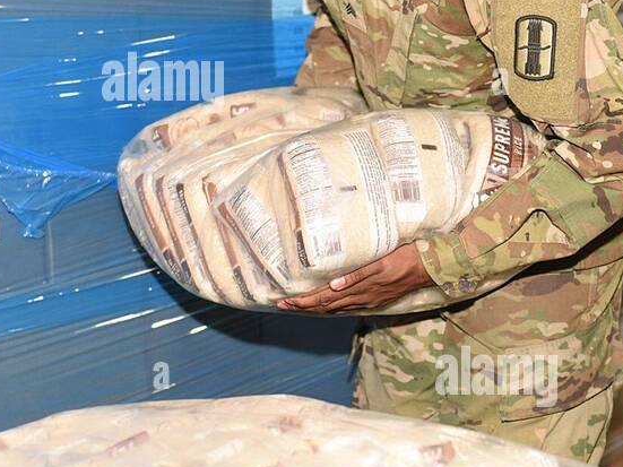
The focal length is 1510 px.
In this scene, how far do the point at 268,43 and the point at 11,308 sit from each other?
816 mm

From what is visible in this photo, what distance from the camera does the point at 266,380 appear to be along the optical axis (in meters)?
3.16

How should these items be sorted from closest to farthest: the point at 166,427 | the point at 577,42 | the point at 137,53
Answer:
the point at 166,427, the point at 577,42, the point at 137,53

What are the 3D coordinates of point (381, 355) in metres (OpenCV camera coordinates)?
(0.13, 0.23, 2.93)

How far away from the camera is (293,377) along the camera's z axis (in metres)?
3.21

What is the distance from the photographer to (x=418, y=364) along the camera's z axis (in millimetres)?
2852

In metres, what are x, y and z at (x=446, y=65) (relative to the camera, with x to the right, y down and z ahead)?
(0.23, -0.29, 2.64)

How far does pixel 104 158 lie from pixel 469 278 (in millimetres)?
718

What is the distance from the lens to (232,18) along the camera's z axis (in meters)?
2.96

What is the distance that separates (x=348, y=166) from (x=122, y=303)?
2.16 ft

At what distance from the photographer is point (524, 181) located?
95.1 inches

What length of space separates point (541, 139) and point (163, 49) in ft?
2.45

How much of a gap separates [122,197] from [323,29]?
0.64m

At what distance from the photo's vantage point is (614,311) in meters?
2.83

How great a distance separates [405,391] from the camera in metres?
2.90

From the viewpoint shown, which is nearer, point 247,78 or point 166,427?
point 166,427

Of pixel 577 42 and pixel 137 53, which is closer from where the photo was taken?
pixel 577 42

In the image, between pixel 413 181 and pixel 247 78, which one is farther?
pixel 247 78

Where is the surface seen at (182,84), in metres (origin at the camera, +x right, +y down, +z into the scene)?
(-0.24, -0.28, 2.85)

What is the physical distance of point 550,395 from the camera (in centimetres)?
270

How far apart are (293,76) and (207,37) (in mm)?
269

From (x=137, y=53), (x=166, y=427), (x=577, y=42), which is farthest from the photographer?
(x=137, y=53)

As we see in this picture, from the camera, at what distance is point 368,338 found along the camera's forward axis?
9.80 ft
